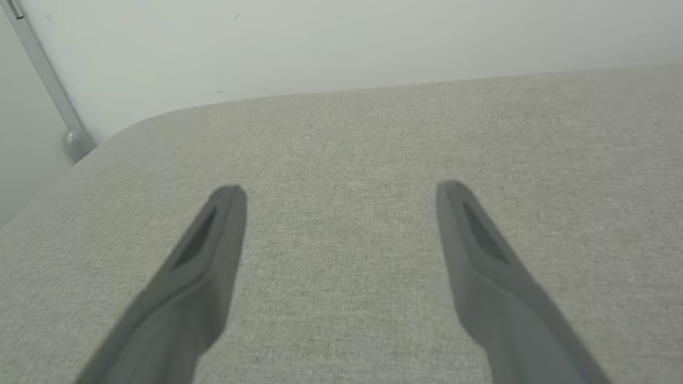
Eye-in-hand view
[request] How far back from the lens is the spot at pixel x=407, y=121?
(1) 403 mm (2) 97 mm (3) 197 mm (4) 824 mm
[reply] 1
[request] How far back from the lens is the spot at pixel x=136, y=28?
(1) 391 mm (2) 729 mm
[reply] 2
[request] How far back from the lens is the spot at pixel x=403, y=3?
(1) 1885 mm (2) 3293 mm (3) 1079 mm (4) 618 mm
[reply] 4
